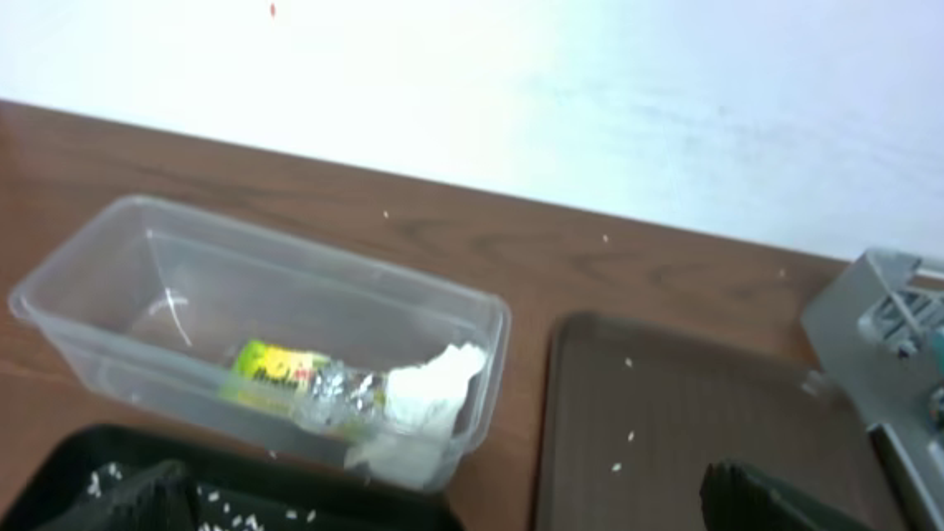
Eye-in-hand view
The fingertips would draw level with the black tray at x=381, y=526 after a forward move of 19.7 cm.
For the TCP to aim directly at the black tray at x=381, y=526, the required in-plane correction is 5.1 cm to the left and 23.8 cm down.
